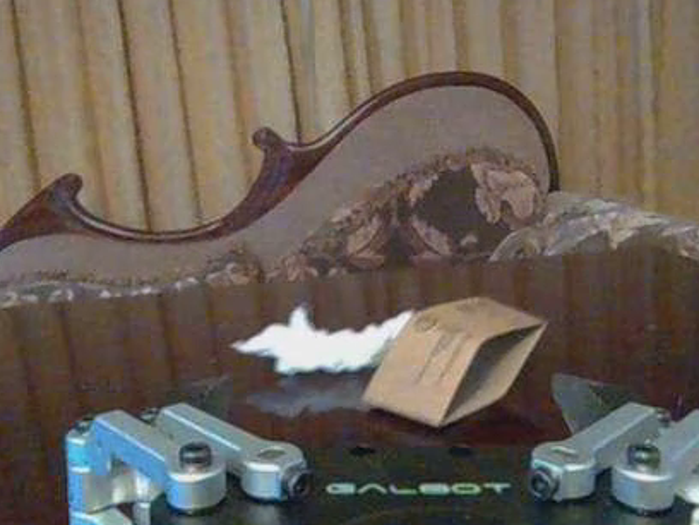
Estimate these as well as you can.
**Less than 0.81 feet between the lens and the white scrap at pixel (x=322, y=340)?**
No

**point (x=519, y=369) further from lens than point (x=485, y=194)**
No

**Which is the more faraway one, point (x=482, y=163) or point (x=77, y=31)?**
Point (x=77, y=31)

